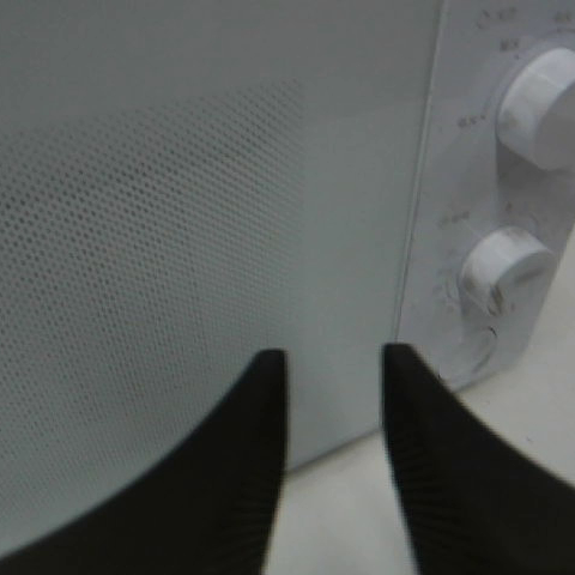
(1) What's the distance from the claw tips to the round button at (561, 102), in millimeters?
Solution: Approximately 132 millimeters.
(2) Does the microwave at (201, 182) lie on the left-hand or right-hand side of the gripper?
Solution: Left.
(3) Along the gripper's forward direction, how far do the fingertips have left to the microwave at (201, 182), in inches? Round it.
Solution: Approximately 2 inches.
